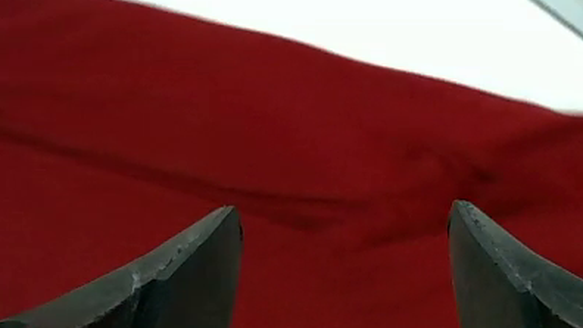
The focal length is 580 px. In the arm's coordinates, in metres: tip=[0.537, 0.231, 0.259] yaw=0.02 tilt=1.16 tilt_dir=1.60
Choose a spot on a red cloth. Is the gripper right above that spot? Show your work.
Red cloth: pixel (69, 125)
Going straight down, the gripper lands at: (365, 271)
Offset right in the image ≈ -0.200 m
Offset up in the image ≈ 0.100 m
Image right, in the arm's axes = (cos(yaw), sin(yaw)) = (cos(0.02), sin(0.02)) = (1.000, 0.020)
Image up, in the arm's axes = (-sin(yaw), cos(yaw)) = (-0.020, 1.000)
Move = offset right × image right + offset up × image up = -0.200 × (1.000, 0.020) + 0.100 × (-0.020, 1.000) = (-0.202, 0.096) m
Target = tip + move = (0.537, 0.231) + (-0.202, 0.096) = (0.335, 0.327) m
Distance to move = √((-0.202)² + 0.096²) = 0.224 m
Lined up (within 0.02 m)? 0.224 ≥ 0.02, so no
